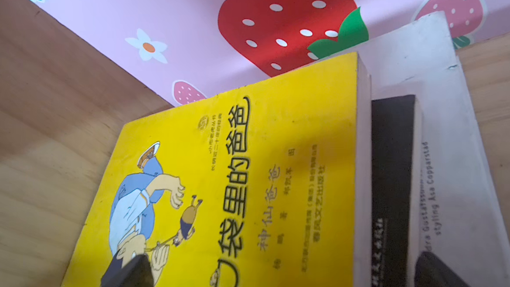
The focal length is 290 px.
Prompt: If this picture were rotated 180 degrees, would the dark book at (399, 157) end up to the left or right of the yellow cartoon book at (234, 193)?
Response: left

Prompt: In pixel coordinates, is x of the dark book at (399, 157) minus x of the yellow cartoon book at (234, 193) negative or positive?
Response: positive

